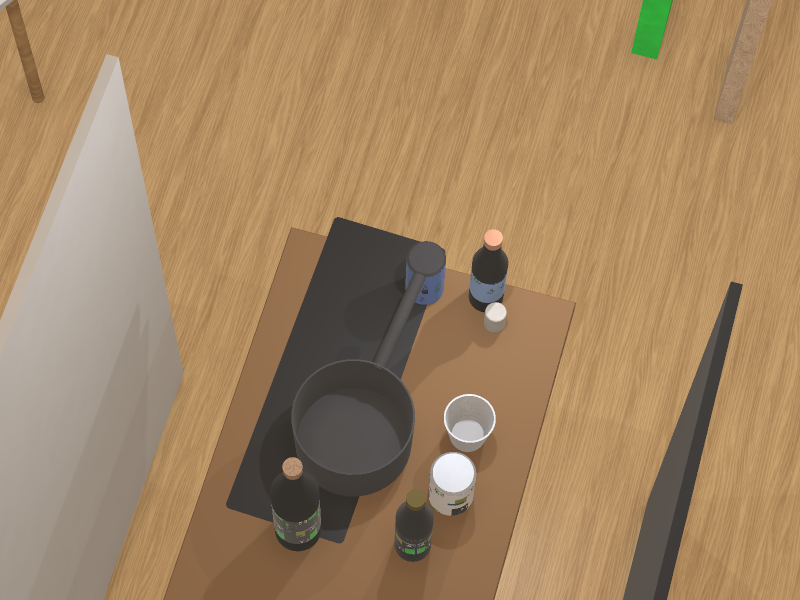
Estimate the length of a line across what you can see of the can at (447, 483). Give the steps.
True size ≈ 7.2 cm
Opposite edges: (429, 481), (474, 486)
Apparent size = √((474 − 429)² + (486 − 481)²) = 45 px
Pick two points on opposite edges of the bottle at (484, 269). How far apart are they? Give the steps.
True size ≈ 5.8 cm
Opposite edges: (471, 268), (506, 272)
Apparent size = √((506 − 471)² + (272 − 268)²) = 35 px
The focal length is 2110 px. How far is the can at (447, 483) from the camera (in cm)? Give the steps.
Distance from the camera = focal length × true size / apparent size = 2110 × 7.2 / 45 = 337.6 cm
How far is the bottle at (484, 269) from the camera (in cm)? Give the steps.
Distance from the camera = focal length × true size / apparent size = 2110 × 5.8 / 35 = 349.7 cm
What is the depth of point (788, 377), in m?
4.523
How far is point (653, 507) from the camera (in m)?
4.034
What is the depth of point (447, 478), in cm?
336.4
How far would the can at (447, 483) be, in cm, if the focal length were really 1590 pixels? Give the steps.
Distance from the camera = focal length × true size / apparent size = 1590 × 7.2 / 45 = 254.4 cm
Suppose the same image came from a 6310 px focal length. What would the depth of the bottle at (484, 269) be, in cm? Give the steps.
Distance from the camera = focal length × true size / apparent size = 6310 × 5.8 / 35 = 1045.7 cm
